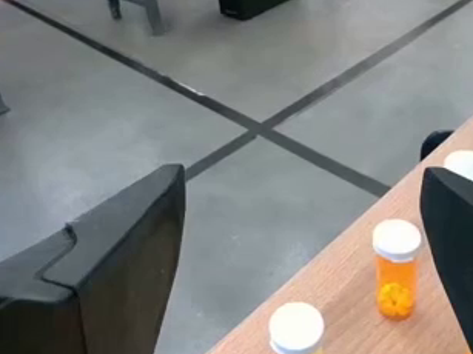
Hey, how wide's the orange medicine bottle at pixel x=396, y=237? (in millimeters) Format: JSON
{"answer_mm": 22}
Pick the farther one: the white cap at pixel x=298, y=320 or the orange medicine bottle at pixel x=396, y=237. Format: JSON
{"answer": "orange medicine bottle"}
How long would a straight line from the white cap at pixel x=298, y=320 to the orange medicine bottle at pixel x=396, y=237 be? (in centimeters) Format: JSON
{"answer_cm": 7.6}
